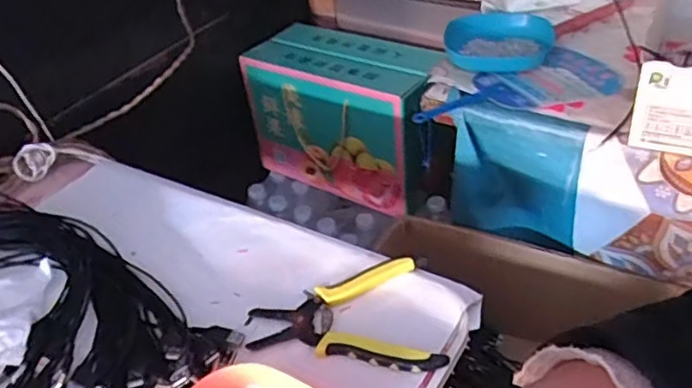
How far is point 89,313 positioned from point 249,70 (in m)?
0.59

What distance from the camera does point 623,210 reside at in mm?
693

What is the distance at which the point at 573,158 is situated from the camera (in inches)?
26.99

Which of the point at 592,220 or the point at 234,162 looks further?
the point at 234,162

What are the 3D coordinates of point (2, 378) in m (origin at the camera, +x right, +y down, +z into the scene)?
(-0.279, 0.149, 0.502)

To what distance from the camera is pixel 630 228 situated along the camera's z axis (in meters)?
0.70

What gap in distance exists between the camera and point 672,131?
0.61 m

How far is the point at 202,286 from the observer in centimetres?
57.2

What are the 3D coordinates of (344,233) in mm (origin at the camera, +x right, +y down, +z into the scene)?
(-3, 65, 1027)

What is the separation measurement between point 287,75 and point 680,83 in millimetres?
584

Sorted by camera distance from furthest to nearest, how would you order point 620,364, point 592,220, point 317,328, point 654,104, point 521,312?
point 521,312 > point 592,220 > point 654,104 > point 317,328 > point 620,364

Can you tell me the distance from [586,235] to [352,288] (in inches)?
14.13

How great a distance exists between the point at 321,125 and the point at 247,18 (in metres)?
0.22

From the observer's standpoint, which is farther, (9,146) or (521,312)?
(521,312)

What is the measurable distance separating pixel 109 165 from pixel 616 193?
59.3cm

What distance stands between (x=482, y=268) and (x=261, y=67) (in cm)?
47.8

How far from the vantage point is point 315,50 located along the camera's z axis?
103.9 cm

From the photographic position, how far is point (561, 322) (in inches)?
32.36

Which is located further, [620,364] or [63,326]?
[63,326]

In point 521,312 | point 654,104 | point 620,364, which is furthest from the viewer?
point 521,312

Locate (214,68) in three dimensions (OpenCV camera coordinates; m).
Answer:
(-0.223, -0.212, 1.047)

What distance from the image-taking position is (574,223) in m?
0.76

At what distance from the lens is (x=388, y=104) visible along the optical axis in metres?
0.91
